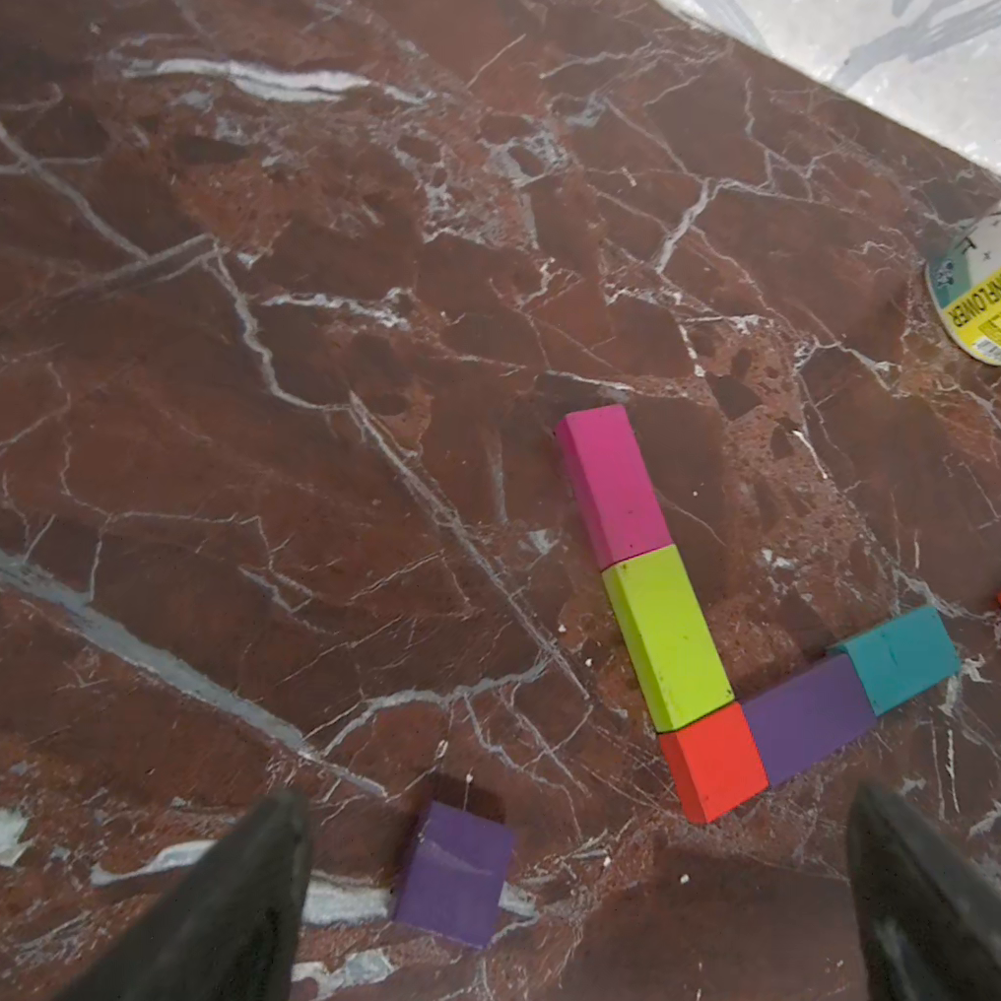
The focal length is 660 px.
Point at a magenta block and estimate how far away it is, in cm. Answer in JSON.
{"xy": [605, 465], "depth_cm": 26.9}
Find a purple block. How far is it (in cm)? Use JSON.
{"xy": [460, 851], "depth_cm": 19.9}
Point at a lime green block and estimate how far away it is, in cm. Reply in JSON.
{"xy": [651, 592], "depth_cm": 25.6}
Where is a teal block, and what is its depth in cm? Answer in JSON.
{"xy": [900, 654], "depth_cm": 29.1}
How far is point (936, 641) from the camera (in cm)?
30.0
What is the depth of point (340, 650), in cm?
22.1
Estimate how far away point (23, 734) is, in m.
0.18
